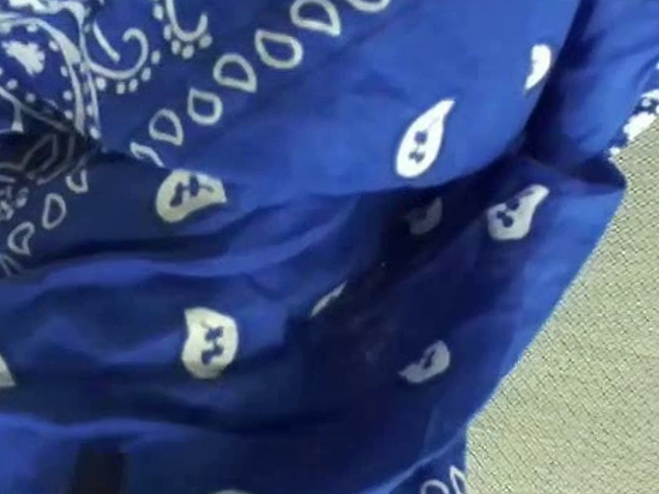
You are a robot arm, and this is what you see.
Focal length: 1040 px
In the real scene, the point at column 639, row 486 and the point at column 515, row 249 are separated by 0.438 meters, point to point.
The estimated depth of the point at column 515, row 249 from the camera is 0.228 meters.
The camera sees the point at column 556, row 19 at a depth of 0.219 meters.
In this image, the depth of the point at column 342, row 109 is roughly 0.194 meters.
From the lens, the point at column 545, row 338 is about 0.589 meters away.
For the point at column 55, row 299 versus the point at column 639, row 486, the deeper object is the point at column 639, row 486.
